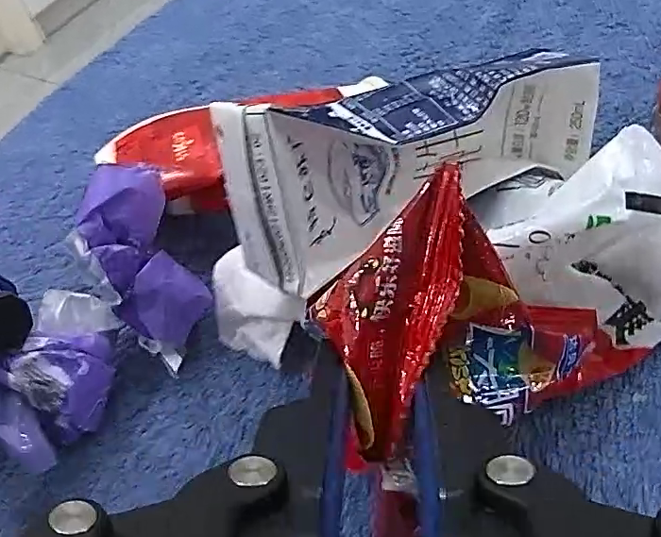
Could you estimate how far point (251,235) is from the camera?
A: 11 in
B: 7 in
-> B
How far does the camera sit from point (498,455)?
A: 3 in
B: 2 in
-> A
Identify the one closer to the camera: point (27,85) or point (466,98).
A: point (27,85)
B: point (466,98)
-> B
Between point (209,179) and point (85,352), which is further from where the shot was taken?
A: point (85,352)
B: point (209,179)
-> B
